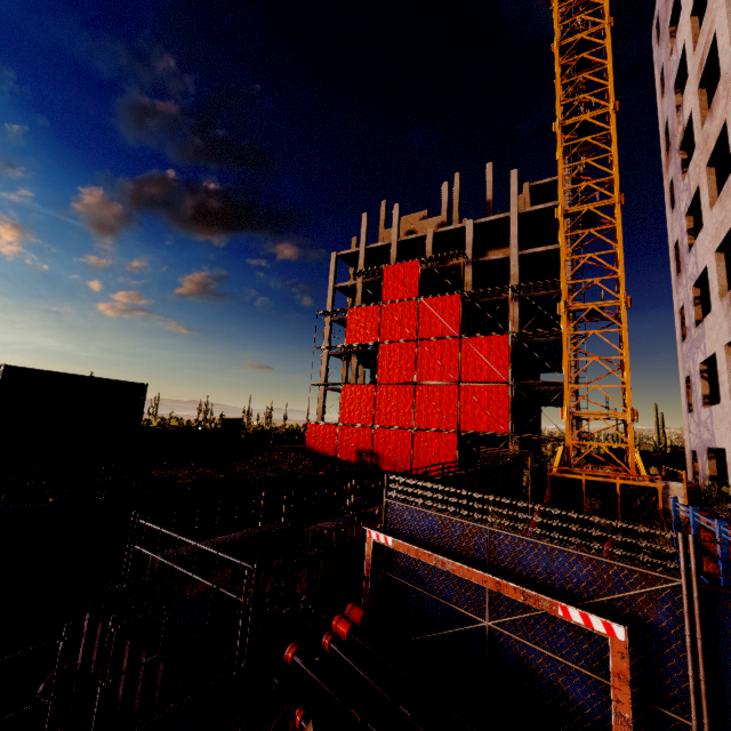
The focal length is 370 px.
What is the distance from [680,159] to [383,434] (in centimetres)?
2699

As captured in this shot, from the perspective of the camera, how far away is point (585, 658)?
379cm

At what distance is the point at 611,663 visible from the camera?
336 centimetres

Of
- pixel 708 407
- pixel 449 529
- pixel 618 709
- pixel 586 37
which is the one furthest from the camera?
pixel 586 37

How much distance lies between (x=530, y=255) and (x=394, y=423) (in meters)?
19.1

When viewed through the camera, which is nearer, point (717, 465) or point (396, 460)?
point (717, 465)

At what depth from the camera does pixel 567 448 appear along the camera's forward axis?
1625 cm

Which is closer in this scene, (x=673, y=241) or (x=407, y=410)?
(x=673, y=241)

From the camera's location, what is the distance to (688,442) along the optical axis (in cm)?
2047

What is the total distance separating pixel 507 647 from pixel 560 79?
2560cm

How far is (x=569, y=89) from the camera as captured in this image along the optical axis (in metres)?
19.2

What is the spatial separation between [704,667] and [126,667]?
26.3 ft

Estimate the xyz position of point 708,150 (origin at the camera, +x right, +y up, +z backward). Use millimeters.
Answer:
(14563, 9135, -15508)

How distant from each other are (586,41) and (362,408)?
29.1 m

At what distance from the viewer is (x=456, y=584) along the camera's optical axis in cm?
507

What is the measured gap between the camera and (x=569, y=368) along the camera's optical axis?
743 inches

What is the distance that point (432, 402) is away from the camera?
103ft

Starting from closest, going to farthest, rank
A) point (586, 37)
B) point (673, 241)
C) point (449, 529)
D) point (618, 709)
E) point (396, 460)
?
point (618, 709)
point (449, 529)
point (586, 37)
point (673, 241)
point (396, 460)

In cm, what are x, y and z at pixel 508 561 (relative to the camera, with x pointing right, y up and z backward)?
(179, -245, -457)

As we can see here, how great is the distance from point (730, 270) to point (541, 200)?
2988 cm

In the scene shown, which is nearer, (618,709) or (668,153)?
(618,709)

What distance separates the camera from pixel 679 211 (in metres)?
20.6

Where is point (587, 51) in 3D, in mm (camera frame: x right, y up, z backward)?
(11586, 16352, -19062)
